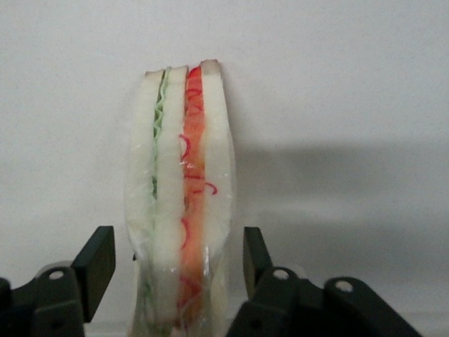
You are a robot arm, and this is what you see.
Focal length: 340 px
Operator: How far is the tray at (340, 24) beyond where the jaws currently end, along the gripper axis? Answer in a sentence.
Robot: Only counting the approach direction, the tray at (340, 24) is forward of the fingertip plane by 5.4 cm.
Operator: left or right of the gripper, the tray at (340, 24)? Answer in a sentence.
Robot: To center on the tray at (340, 24), the arm must translate right.
